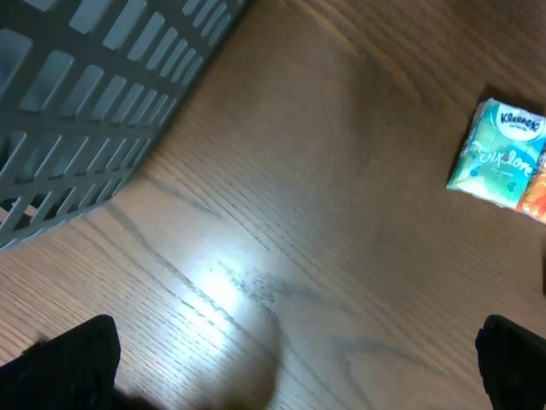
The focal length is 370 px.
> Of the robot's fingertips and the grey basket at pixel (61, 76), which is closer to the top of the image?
The grey basket at pixel (61, 76) is nearer the top of the image than the robot's fingertips.
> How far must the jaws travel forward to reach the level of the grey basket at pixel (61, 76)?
About 9.0 centimetres, forward only.
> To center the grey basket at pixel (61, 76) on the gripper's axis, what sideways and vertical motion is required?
Go 9.6 centimetres left and 5.4 centimetres up.
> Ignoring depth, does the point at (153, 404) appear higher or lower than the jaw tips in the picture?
The point at (153, 404) is lower in the picture.
